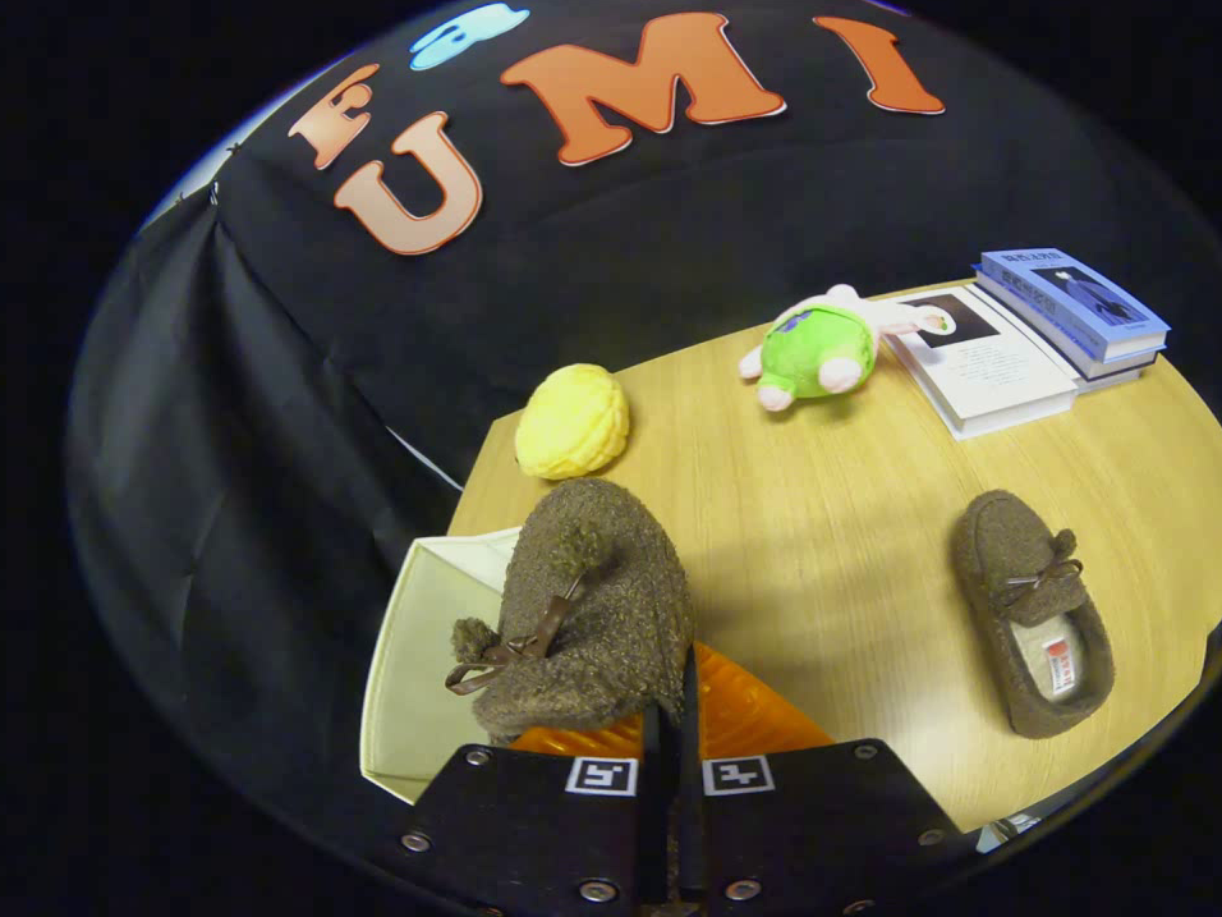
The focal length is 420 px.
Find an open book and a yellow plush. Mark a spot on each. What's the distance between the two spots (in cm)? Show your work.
Open book: pixel (987, 367), depth ~ 35.1 cm
Yellow plush: pixel (573, 421), depth ~ 47.6 cm
Gap in the image plane ~ 46.5 cm
Depth gap = 47.6 - 35.1 = 12.5 cm
Total distance = sqrt(gap in the image plane**2 + depth gap**2) = sqrt(46.5**2 + 12.5**2) = 48.2 cm
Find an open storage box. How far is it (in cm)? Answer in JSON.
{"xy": [425, 660], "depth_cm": 26.3}
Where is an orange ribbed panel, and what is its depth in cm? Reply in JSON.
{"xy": [738, 719], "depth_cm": 8.9}
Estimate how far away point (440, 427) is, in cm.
90.6
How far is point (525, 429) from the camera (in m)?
0.493
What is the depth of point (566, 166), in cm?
45.3
